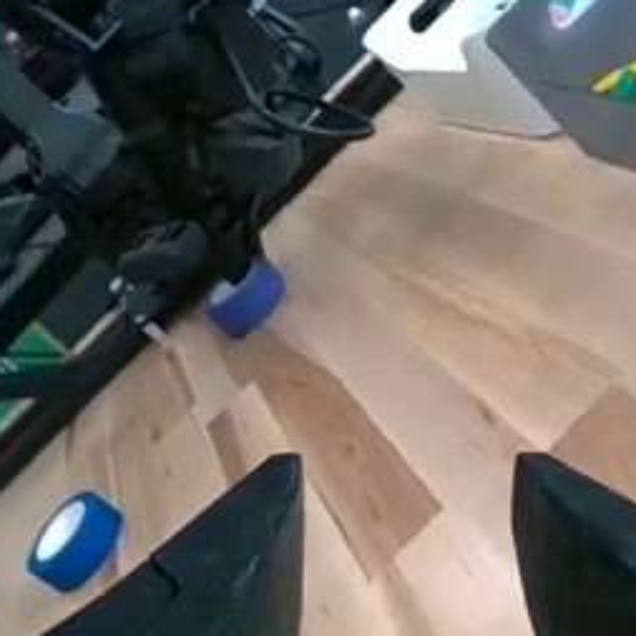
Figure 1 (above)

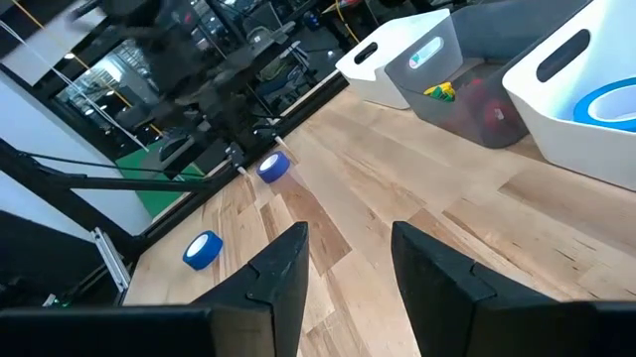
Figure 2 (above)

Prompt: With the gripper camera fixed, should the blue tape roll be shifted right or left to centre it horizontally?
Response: Right

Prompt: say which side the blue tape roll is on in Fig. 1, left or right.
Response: Left

